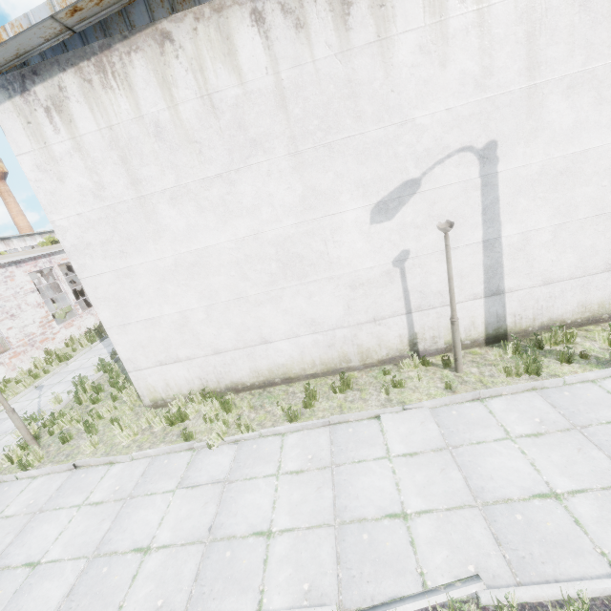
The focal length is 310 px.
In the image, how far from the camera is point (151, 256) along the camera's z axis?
7059 mm

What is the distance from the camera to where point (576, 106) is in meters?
5.75

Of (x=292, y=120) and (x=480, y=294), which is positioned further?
(x=480, y=294)

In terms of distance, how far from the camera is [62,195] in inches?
262

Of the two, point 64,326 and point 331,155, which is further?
point 64,326

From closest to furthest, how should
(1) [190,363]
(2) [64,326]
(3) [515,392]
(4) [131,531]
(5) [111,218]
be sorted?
(4) [131,531] → (3) [515,392] → (5) [111,218] → (1) [190,363] → (2) [64,326]

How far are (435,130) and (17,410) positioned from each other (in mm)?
15403

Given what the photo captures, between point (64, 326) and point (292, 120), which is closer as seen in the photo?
point (292, 120)

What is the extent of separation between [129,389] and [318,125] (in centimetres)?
910

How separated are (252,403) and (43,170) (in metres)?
6.92

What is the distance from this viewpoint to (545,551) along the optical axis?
11.7 feet

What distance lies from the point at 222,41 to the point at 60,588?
30.7ft

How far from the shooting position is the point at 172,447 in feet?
22.0

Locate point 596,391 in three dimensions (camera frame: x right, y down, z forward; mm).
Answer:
(5193, 1543, 5457)

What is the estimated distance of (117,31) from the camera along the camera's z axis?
5.61m

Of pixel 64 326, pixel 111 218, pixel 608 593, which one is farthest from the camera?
pixel 64 326

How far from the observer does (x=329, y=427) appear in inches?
247

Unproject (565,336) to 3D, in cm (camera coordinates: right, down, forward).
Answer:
(577, 69, 677)

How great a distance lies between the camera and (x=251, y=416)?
23.7 ft

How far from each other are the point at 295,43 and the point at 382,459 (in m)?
7.59

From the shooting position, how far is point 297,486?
5.18m

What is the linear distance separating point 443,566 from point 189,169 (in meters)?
7.73

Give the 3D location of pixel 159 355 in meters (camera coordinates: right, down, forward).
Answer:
(-3.80, 1.31, 7.98)
